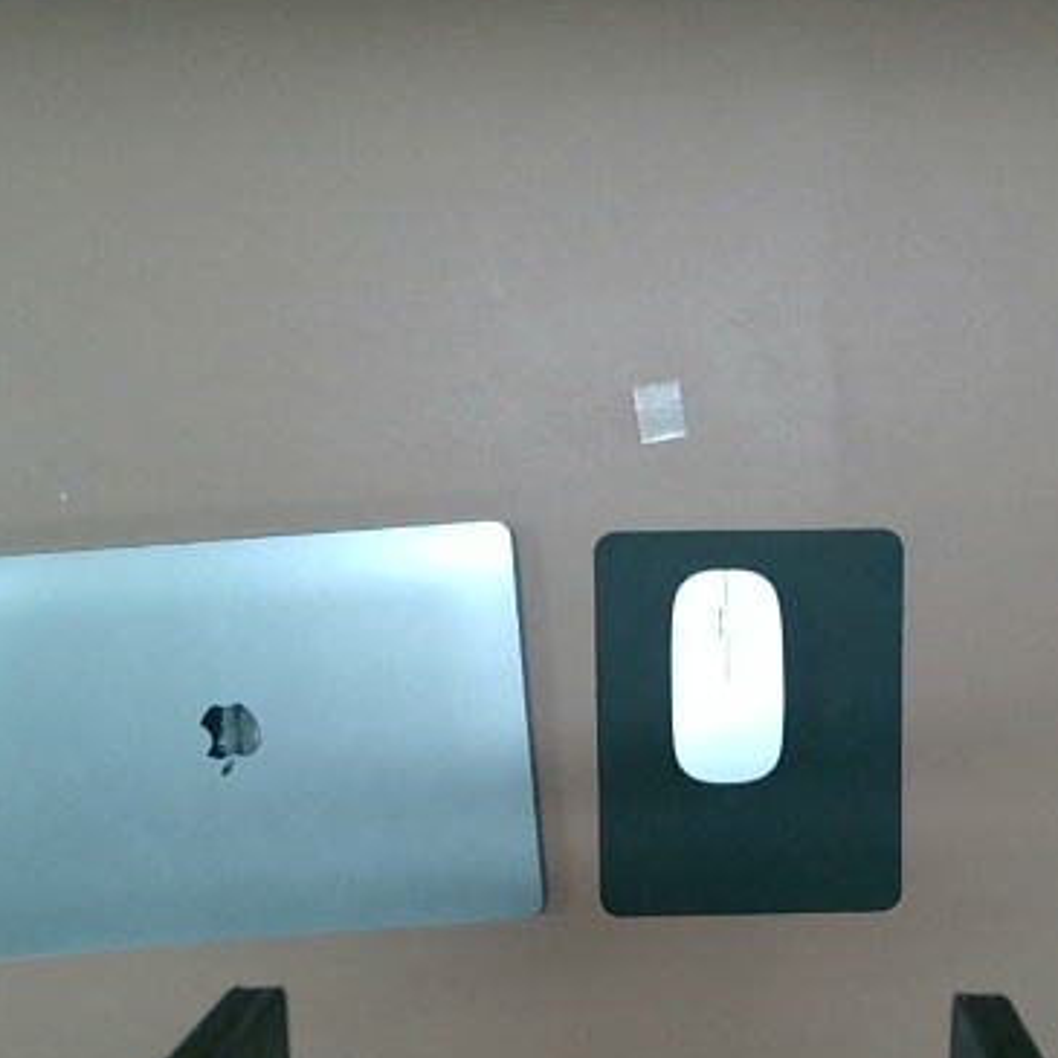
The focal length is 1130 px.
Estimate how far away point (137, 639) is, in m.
0.58
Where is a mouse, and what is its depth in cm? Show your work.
Position in the image: (726, 610)
Opposite edges: (727, 569), (727, 784)
Size in the image = 784 − 569 = 215 px
True size ≈ 11.5 cm
Depth = focal length × true size ÷ size in the image = 1130 × 11.5 ÷ 215 = 60.4 cm
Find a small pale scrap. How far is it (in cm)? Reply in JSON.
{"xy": [656, 401], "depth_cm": 59.0}
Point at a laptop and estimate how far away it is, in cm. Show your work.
Position in the image: (230, 740)
Opposite edges: (219, 542), (250, 938)
Size in the image = √((250 − 219)² + (938 − 542)²) = 397 px
True size ≈ 21.1 cm
Depth = focal length × true size ÷ size in the image = 1130 × 21.1 ÷ 397 = 60.1 cm
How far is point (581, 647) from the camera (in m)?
0.60
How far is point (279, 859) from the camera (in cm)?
59.1
